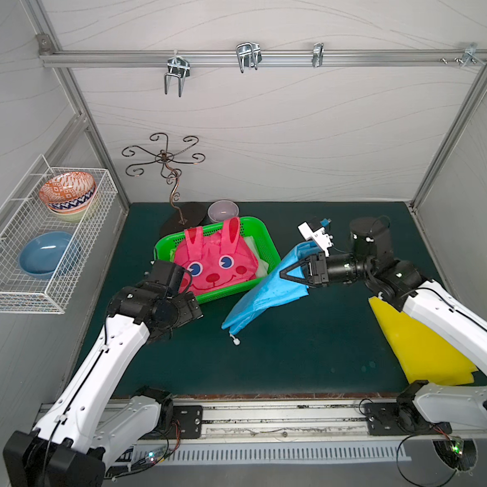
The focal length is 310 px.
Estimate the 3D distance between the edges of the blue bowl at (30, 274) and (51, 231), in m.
0.099
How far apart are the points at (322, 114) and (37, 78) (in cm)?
79.5
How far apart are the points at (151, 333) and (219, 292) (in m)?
0.343
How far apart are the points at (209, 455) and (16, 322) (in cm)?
54.3
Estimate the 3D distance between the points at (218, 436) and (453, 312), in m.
0.607
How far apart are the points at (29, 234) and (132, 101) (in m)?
0.484
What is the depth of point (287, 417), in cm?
76.8
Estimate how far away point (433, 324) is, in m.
0.499
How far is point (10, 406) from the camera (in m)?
0.684
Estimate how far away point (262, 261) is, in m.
1.004
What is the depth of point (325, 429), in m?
0.743
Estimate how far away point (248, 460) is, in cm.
70.9
